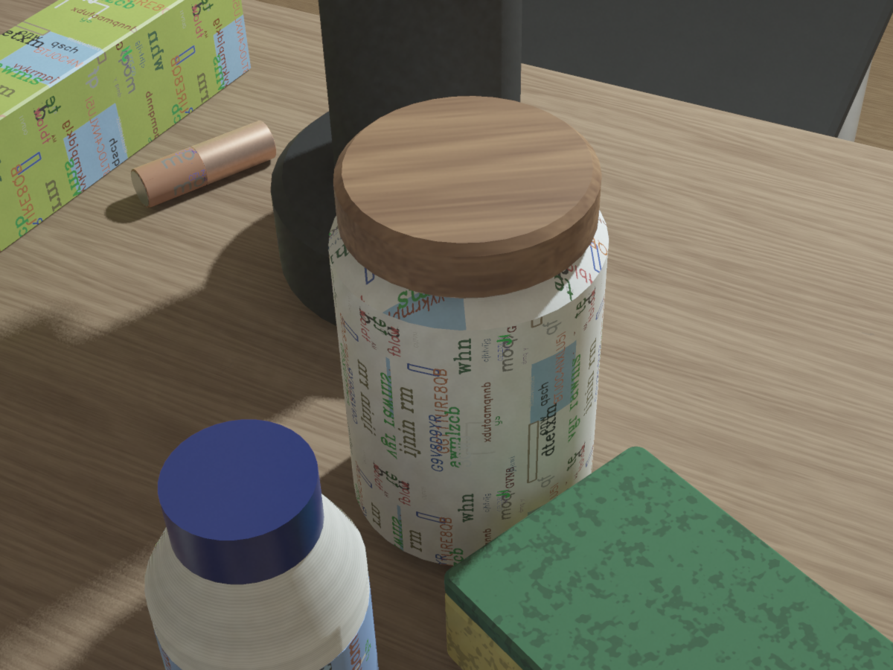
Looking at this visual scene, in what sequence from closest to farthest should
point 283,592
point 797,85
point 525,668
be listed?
point 283,592 → point 525,668 → point 797,85

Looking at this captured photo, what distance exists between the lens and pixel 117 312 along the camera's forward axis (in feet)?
1.39

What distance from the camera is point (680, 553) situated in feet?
1.01

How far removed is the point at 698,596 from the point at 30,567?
17.2cm

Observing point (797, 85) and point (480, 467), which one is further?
point (797, 85)

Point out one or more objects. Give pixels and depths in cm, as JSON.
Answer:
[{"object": "battery", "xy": [203, 164], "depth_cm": 46.2}]

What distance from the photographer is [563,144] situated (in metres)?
0.30

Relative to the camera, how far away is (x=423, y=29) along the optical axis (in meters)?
0.35

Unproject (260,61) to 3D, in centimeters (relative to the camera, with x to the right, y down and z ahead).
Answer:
(-7.4, -10.9, 53.3)

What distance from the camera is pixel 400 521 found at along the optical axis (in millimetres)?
335

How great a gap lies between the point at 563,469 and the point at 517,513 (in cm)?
1.6

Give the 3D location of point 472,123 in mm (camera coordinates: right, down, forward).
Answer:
(6, -48, 306)

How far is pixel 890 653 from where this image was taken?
0.942ft

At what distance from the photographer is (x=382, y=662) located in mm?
325

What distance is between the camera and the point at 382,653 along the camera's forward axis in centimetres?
32.7

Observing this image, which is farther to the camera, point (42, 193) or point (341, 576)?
point (42, 193)

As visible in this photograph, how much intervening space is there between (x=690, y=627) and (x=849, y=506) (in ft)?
0.28

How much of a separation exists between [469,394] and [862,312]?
0.17 metres
